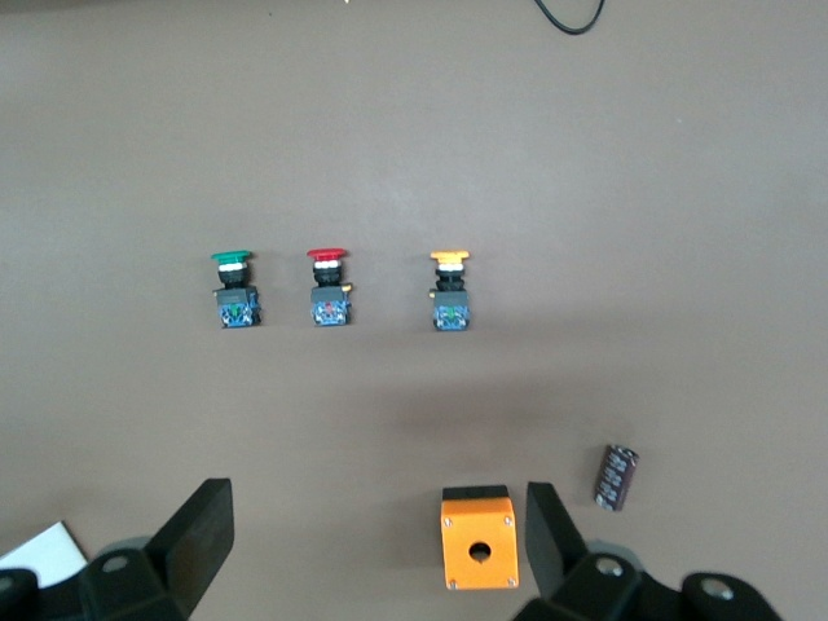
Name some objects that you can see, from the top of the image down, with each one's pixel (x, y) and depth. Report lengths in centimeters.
- black cylindrical capacitor: [619, 466], 50.9 cm
- yellow push button switch: [478, 523], 48.8 cm
- white object: [53, 554], 55.7 cm

